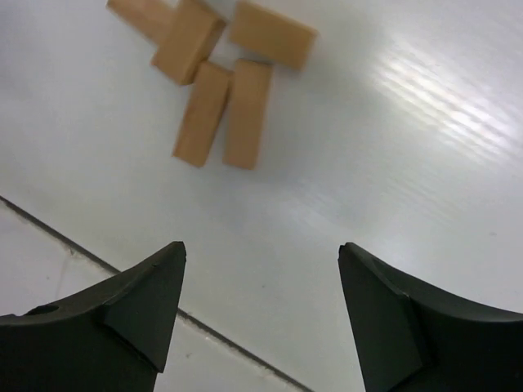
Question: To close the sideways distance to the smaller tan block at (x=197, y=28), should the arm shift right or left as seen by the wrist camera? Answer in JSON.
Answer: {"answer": "left"}

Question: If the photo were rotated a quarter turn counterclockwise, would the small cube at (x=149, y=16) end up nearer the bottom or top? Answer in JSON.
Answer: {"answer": "bottom"}

